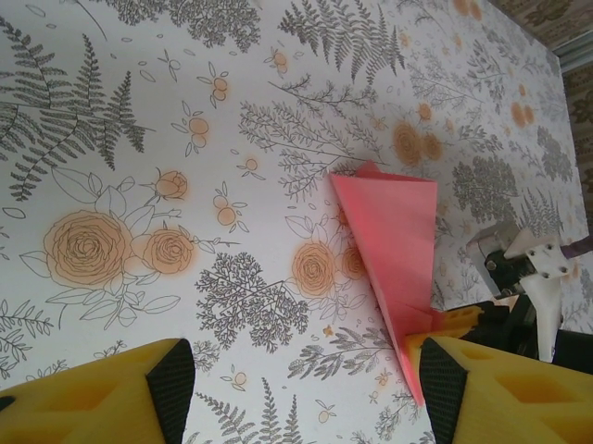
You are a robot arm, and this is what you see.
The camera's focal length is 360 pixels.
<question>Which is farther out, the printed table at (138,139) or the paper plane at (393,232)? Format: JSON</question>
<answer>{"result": "paper plane"}</answer>
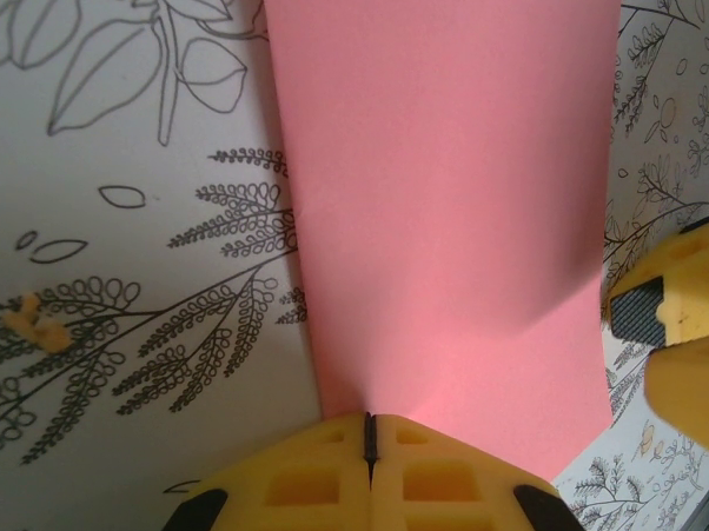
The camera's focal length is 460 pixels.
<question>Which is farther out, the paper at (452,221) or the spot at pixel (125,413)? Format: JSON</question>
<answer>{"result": "paper at (452,221)"}</answer>
